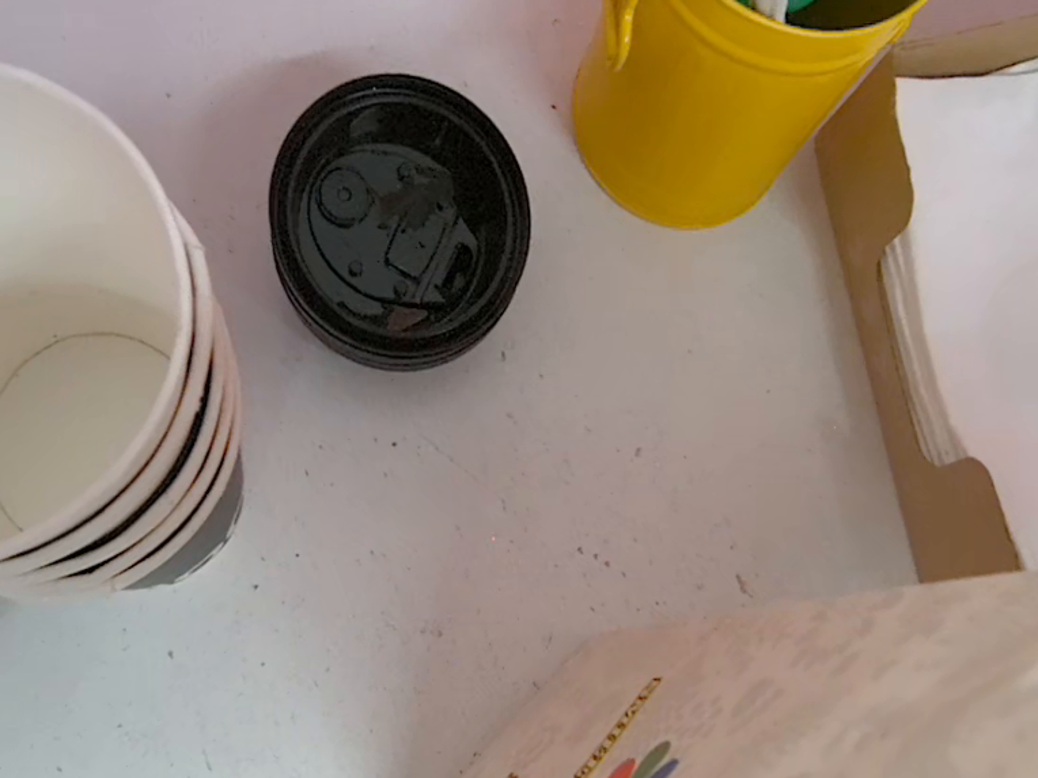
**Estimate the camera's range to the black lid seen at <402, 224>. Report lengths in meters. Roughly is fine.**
approx. 0.33m

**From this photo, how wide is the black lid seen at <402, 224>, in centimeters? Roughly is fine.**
approx. 9cm

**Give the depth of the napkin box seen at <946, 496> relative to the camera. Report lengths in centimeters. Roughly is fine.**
approx. 34cm

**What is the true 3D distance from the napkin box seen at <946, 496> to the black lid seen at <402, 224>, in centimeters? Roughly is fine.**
approx. 22cm

